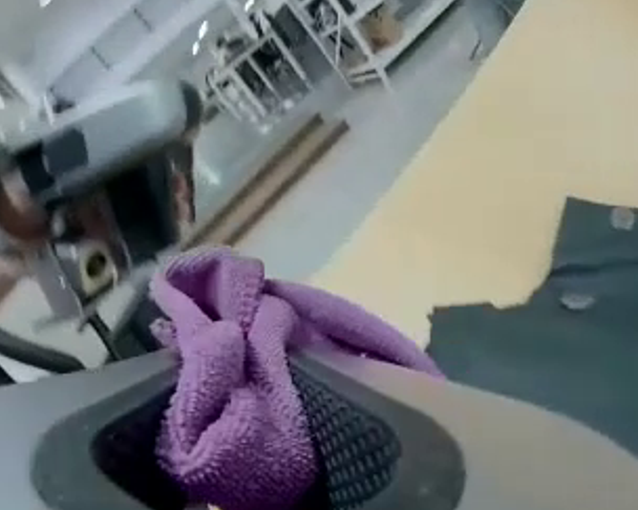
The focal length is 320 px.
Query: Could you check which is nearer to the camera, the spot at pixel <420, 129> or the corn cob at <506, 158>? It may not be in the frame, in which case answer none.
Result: none
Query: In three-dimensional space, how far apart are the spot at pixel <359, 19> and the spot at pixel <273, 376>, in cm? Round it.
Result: 340 centimeters.
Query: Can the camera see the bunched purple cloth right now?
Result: Yes.
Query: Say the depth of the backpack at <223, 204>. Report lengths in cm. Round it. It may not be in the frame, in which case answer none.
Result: none
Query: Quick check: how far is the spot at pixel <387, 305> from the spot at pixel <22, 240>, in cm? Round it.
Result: 29 centimeters.
